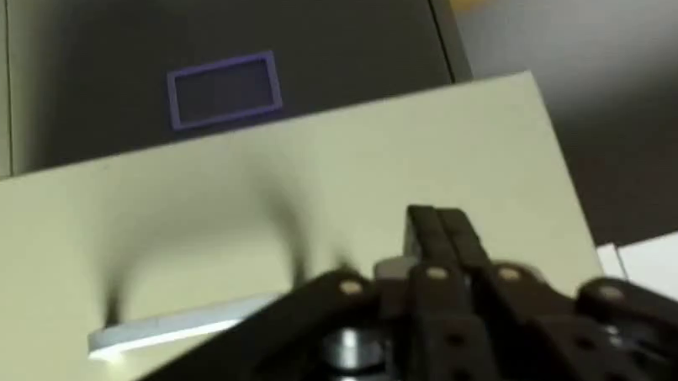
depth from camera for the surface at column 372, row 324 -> 122 mm
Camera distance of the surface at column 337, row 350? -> 120 mm
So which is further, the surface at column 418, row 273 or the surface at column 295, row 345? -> the surface at column 418, row 273
